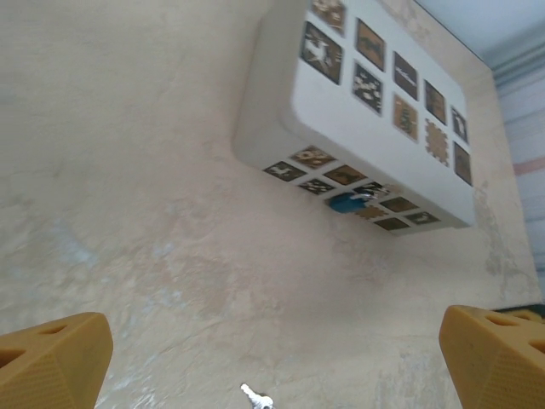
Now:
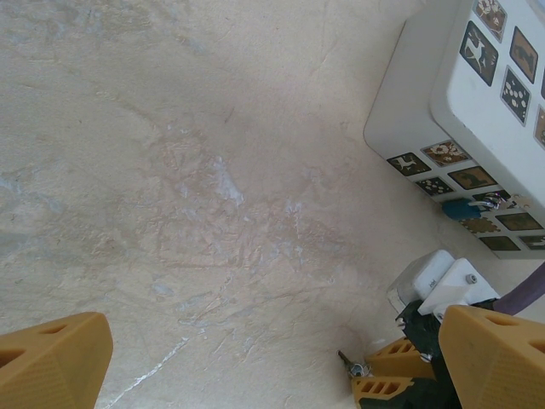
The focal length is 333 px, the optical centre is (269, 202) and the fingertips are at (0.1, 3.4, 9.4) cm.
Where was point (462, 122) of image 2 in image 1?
[314, 128]
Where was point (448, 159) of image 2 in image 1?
[317, 162]
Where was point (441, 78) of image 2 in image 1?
[286, 87]
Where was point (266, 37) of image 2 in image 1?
[93, 67]
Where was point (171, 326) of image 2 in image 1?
out of view
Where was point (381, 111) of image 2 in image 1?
[245, 123]
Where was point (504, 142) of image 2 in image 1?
[362, 138]
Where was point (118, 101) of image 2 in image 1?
out of view
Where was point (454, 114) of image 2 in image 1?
[303, 123]
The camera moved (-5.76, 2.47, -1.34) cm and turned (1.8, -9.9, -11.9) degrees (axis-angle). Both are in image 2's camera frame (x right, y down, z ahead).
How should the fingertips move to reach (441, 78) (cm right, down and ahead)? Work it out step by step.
Same point in image 1: (286, 87)
Lens distortion: small
Corrected for the turn = (286, 87) rotated by (-1.8, 9.9, 11.9) degrees = (367, 107)
Shift in x = 367 − 441 = -74 px
Pixels from centre = 367 − 269 = 98 px
Depth = (focal length × move right − pixels from centre × move ahead) / shift = (333 × (-5.76) − 98 × (-1.34)) / (-74) = (-1918.08 − (-131.32)) / (-74) = -1786.76 / (-74) = 24.1 cm
Right of the camera ≈ 12.6 cm
Down from the camera ≈ -9.1 cm
From the fingertips = (right, down, depth) − fingertips = (12.6, -9.1, 24.1) − (0.1, 3.4, 9.4) = (12.5, -12.5, 14.7) cm
Would closing now pinch that exact spot? no
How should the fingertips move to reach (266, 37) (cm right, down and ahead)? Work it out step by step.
Same point in image 1: (93, 67)
Lens distortion: small
Corrected for the turn = (93, 67) rotated by (-1.8, 9.9, 11.9) degrees = (190, 62)
Shift in x = 190 − 266 = -76 px
Pixels from centre = 190 − 269 = -79 px
Depth = (focal length × move right − pixels from centre × move ahead) / shift = (333 × (-5.76) − (-79) × (-1.34)) / (-76) = (-1918.08 − 105.86) / (-76) = -2023.94 / (-76) = 26.6 cm
Right of the camera ≈ -0.2 cm
Down from the camera ≈ -13.3 cm
From the fingertips = (right, down, depth) − fingertips = (-0.2, -13.3, 26.6) − (0.1, 3.4, 9.4) = (-0.3, -16.7, 17.2) cm
Would closing now pinch that exact spot? no
